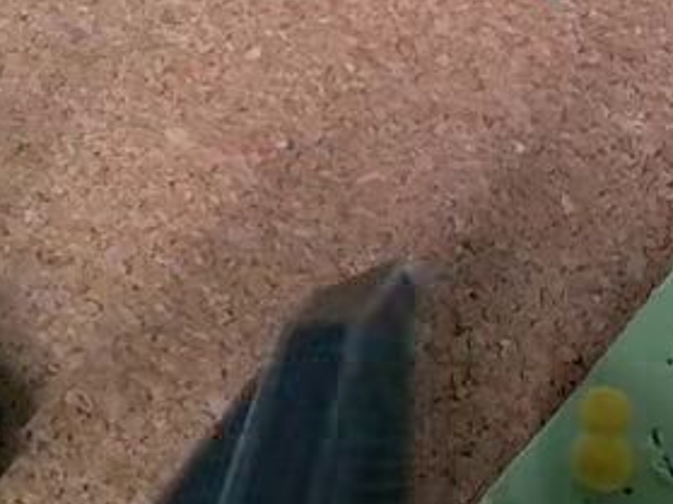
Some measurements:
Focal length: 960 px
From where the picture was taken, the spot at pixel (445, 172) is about 13.4 cm away.
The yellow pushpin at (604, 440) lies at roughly 10.6 cm from the camera.
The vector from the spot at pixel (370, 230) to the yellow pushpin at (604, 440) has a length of 4.4 cm.
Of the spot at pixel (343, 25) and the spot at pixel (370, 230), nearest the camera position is the spot at pixel (370, 230).
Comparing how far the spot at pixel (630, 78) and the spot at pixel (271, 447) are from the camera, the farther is the spot at pixel (630, 78).
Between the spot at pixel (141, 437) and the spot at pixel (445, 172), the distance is 5.4 cm.
